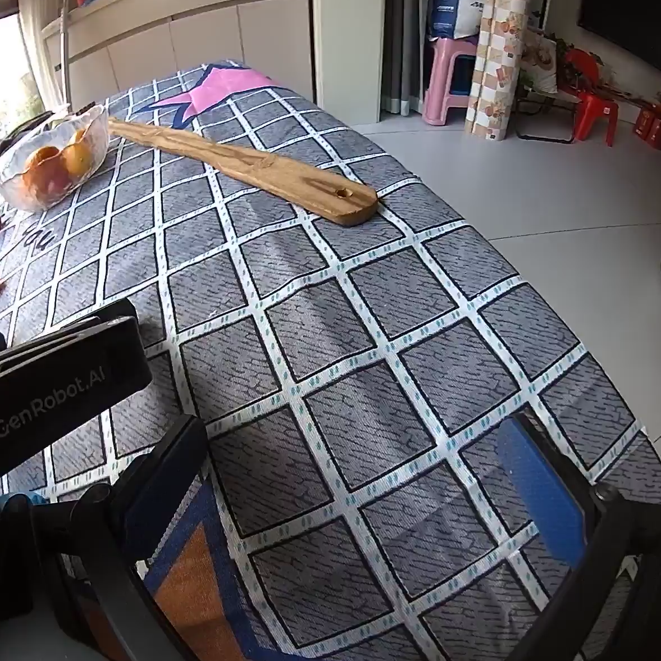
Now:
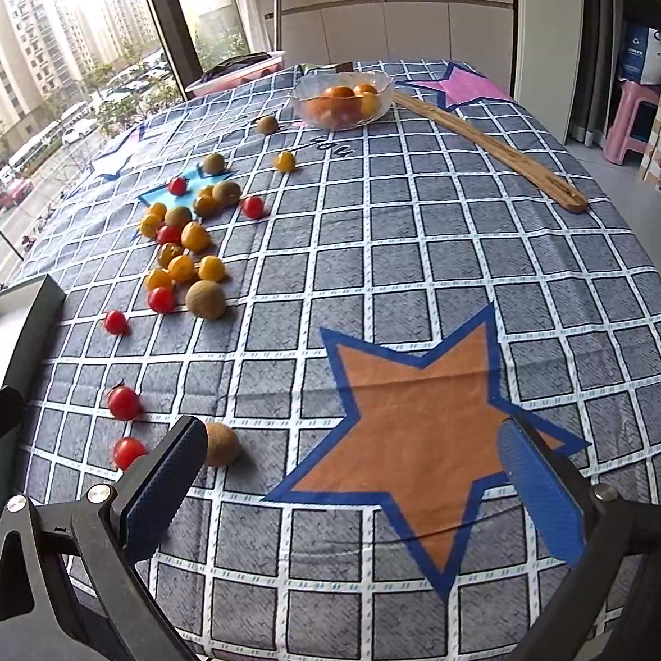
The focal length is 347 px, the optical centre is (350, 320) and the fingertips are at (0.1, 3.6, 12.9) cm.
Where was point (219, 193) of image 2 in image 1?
out of view
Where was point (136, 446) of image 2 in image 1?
out of view
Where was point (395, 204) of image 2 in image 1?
[75, 317]
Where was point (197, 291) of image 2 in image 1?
out of view
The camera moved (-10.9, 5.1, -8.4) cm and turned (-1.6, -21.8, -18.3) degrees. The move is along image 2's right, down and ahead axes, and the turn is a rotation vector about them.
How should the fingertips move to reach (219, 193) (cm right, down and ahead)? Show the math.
Same point in image 1: out of view, so can't triangulate
Depth ≈ 28.4 cm
Right of the camera ≈ -12.0 cm
Down from the camera ≈ -11.6 cm
Offset = (right, down, depth) − fingertips = (-12.0, -11.6, 28.4) − (0.1, 3.6, 12.9) = (-12.1, -15.2, 15.5) cm
Is that point where the fingertips would close? no
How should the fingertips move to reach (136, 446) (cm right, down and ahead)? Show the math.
Same point in image 1: out of view, so can't triangulate
Depth ≈ 16.2 cm
Right of the camera ≈ -12.3 cm
Down from the camera ≈ 7.2 cm
Offset = (right, down, depth) − fingertips = (-12.3, 7.2, 16.2) − (0.1, 3.6, 12.9) = (-12.4, 3.6, 3.3) cm
Is that point where the fingertips would close? no
